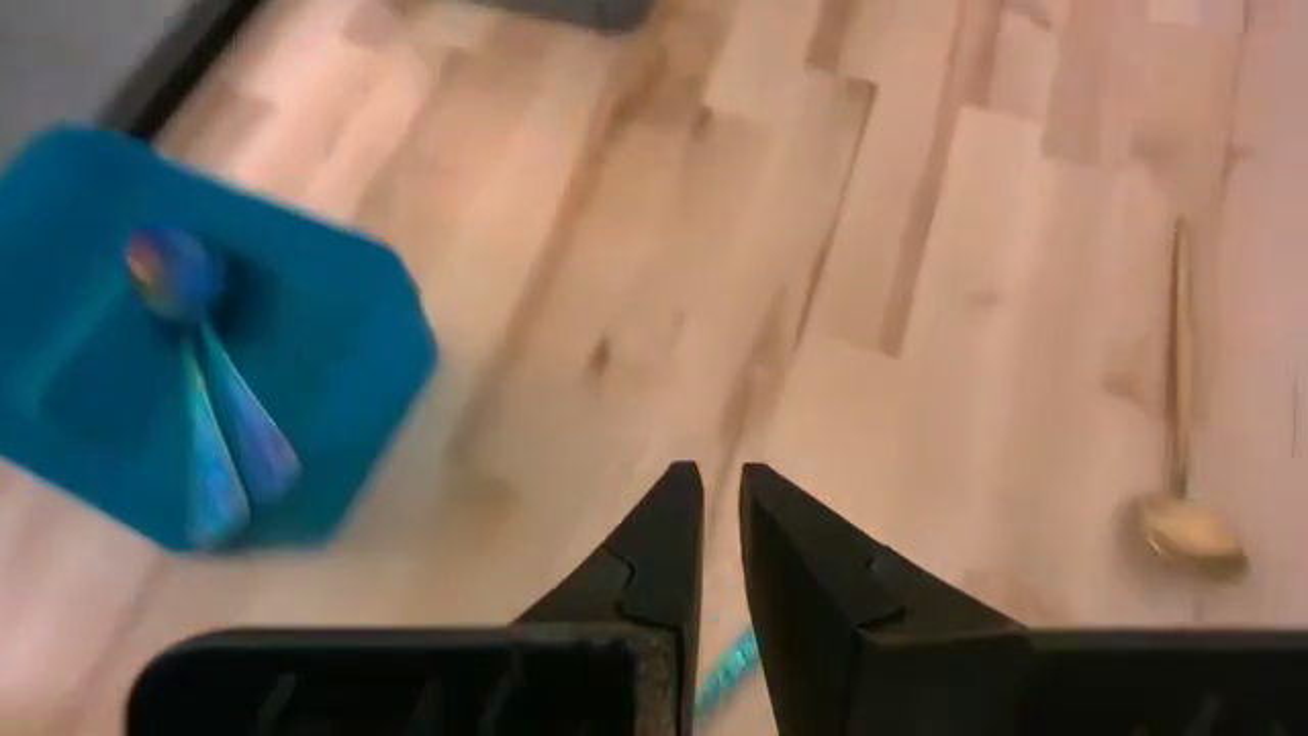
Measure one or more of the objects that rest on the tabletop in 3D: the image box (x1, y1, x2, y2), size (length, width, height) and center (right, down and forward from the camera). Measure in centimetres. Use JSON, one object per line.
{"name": "teal utensil", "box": [184, 337, 251, 550], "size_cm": [10.0, 2.0, 7.1], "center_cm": [-16.3, 2.9, 25.8]}
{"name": "teal utensil", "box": [198, 321, 302, 505], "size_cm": [10.4, 1.9, 7.2], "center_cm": [-15.3, 1.8, 26.2]}
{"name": "gold spoon", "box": [1136, 221, 1249, 579], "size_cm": [15.4, 3.5, 1.9], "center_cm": [22.4, 1.0, 27.7]}

